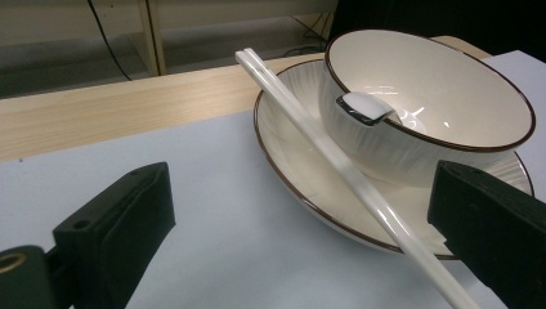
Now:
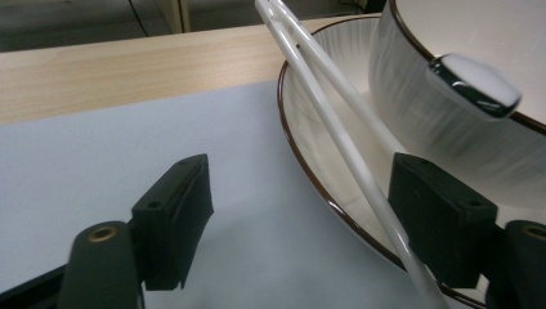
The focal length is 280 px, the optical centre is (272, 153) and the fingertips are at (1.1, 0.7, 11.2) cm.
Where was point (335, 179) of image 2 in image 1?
[302, 182]
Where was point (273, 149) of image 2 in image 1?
[252, 163]
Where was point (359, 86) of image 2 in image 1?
[314, 113]
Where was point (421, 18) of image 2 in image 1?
[350, 64]
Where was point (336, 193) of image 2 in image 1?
[303, 190]
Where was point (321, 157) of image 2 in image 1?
[290, 166]
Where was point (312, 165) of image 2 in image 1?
[283, 171]
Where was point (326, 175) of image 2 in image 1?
[293, 177]
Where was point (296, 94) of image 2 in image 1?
[268, 120]
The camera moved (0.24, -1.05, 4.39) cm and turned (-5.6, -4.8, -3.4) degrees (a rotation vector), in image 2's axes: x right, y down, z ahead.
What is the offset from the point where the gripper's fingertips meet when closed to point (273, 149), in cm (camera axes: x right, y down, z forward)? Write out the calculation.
In image 1: (252, 163)
Lens distortion: small
Corrected for the turn = (252, 163) rotated by (5.6, 4.8, 3.4) degrees = (276, 135)
Disparity in y = 135 - 149 = -14 px
Pixels from centre = 135 - 153 = -18 px
Depth = (focal length * move down - pixels from centre * move ahead) / disparity = (280 * (-1.05) - (-18) * 4.39) / (-14) = (-294 - (-79.02)) / (-14) = -214.98 / (-14) = 15.4 cm
Right of the camera = (x - centre x) * depth / focal length = (273 - 272) * 15.4 / 280 = 0.1 cm
Down from the camera = (y - centre y) * depth / focal length = (149 - 153) * 15.4 / 280 = -0.2 cm
From the fingertips = (right, down, depth) - fingertips = (0.1, -0.2, 15.4) - (1.1, 0.7, 11.2) = (-1.0, -0.9, 4.2) cm
Between the fingers? no
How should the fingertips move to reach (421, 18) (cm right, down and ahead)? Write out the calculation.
In image 1: (350, 64)
Lens distortion: small
Corrected for the turn = (350, 64) rotated by (5.6, 4.8, 3.4) degrees = (386, 36)
Disparity in x = 386 - 421 = -35 px
Pixels from centre = 386 - 272 = 114 px
Depth = (focal length * move right - pixels from centre * move ahead) / disparity = (280 * 0.24 - 114 * 4.39) / (-35) = (67.2 - 500.46) / (-35) = -433.26 / (-35) = 12.4 cm
Right of the camera ~ 6.7 cm
Down from the camera ~ -6.1 cm
From the fingertips = (right, down, depth) - fingertips = (6.7, -6.1, 12.4) - (1.1, 0.7, 11.2) = (5.6, -6.8, 1.2) cm
Between the fingers? no
